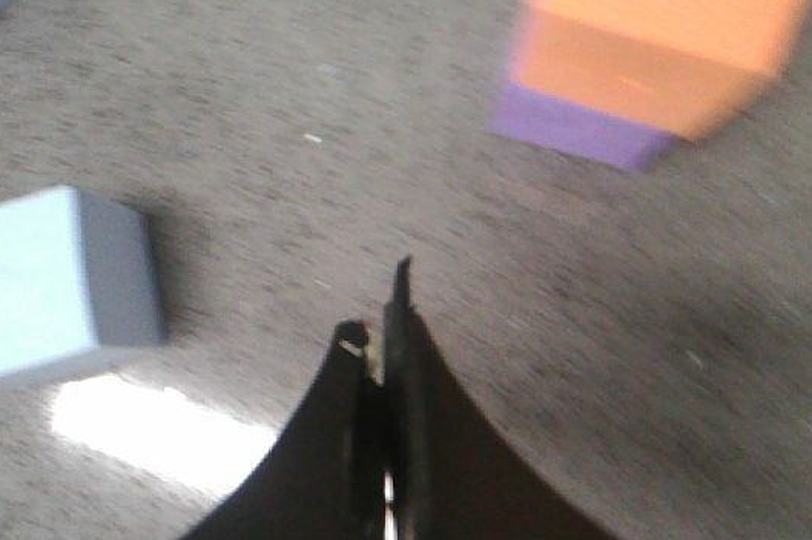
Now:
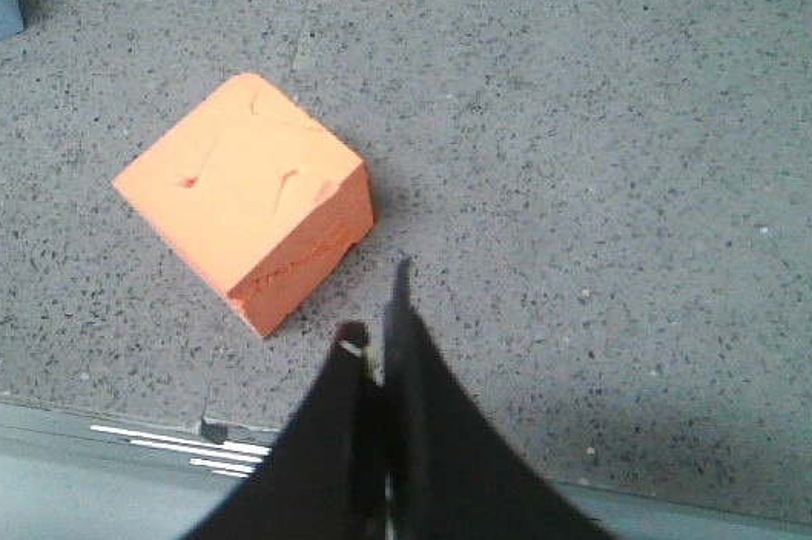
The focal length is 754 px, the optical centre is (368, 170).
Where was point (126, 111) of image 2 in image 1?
hidden
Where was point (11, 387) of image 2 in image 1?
out of view
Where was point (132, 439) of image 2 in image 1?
out of view
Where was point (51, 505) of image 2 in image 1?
out of view
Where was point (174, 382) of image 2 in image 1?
out of view
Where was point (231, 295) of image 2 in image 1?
out of view
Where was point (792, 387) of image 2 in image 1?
out of view
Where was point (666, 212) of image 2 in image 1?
out of view
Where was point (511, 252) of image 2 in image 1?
out of view
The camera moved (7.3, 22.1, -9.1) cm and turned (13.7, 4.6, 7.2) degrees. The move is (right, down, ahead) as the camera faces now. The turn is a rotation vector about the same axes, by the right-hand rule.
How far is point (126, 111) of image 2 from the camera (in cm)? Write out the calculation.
Match in image 1: hidden, so can't triangulate
Depth by eye ≈ 33.9 cm
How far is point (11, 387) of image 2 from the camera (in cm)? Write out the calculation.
Match in image 1: out of view, so can't triangulate
Depth by eye ≈ 28.7 cm
